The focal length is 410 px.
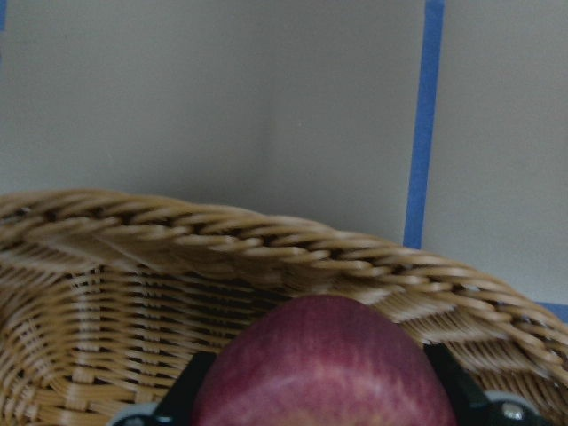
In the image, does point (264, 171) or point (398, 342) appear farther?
point (264, 171)

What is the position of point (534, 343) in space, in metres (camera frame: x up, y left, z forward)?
(-0.048, -0.090, 0.149)

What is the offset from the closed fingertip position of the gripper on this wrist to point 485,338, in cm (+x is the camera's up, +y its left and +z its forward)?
(0.6, -7.0, 0.8)

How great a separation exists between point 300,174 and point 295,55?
6.3 centimetres

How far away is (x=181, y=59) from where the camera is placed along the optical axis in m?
0.219

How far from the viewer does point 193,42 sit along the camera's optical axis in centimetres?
21.9

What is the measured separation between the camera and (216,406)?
11.6 cm

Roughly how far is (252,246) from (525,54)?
18.5 centimetres

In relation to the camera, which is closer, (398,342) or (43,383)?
(398,342)

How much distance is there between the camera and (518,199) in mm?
221

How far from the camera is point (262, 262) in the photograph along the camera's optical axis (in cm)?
16.3

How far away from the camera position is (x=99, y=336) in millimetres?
201

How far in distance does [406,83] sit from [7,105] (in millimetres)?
214

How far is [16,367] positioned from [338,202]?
181mm

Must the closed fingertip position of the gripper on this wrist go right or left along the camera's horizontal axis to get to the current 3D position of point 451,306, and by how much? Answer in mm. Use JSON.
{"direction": "right", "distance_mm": 52}

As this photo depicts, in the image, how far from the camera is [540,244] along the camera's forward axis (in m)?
0.221

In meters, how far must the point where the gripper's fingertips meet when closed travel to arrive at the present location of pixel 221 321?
0.060

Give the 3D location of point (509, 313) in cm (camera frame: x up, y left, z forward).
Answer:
(-3.6, -8.1, 14.9)

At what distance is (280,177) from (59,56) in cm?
13.4

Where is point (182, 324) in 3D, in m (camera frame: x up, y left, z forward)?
(-0.054, 0.051, 0.202)

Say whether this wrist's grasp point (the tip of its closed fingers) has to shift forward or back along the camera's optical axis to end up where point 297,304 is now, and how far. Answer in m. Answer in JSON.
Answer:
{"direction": "back", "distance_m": 0.020}

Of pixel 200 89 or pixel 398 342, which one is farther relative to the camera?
pixel 200 89

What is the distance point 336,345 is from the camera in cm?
12.1

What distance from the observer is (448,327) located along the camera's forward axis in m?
0.179

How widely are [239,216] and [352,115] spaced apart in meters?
0.105
